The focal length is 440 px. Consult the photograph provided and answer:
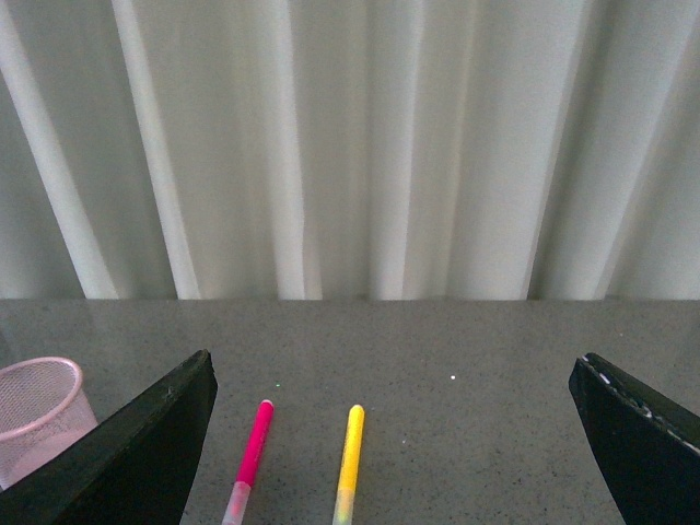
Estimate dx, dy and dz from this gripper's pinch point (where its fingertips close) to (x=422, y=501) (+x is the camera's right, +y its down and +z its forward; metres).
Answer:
(0.054, 0.176, 0.267)

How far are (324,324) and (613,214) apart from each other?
402 millimetres

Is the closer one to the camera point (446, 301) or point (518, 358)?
point (518, 358)

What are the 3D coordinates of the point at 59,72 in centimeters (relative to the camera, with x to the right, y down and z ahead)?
(-33.7, -22.7, 50.0)

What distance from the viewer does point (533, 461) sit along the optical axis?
40.0cm

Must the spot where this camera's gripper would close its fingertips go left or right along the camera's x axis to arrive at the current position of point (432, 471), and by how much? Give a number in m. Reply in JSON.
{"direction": "right", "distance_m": 0.067}

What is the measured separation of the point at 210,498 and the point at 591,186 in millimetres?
559

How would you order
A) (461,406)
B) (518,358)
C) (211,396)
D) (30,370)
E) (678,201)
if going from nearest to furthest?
(211,396), (30,370), (461,406), (518,358), (678,201)

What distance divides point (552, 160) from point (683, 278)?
0.281 meters

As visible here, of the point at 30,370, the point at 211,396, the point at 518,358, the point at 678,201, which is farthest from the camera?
the point at 678,201

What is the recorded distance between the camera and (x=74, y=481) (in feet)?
0.204

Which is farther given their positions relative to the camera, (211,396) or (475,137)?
(475,137)

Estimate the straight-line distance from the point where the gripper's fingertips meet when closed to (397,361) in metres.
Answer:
0.436

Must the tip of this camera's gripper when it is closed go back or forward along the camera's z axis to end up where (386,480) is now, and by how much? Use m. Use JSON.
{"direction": "forward", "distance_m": 0.284}

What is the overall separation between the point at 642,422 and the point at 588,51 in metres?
0.536

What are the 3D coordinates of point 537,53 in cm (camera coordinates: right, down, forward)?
(20.6, -23.7, 47.5)

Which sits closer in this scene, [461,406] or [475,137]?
[461,406]

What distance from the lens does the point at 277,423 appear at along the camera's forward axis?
44.3 cm

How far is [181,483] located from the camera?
0.282 feet

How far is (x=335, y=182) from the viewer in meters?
0.586

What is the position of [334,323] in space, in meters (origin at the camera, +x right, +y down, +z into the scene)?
(-0.022, 0.076, 0.597)

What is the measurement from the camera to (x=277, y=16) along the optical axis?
453 mm

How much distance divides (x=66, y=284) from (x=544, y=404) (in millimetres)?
700

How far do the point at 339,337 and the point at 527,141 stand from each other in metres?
0.338

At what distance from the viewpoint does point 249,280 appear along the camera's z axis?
2.243 ft

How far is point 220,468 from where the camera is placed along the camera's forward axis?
1.298ft

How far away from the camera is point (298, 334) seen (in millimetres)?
575
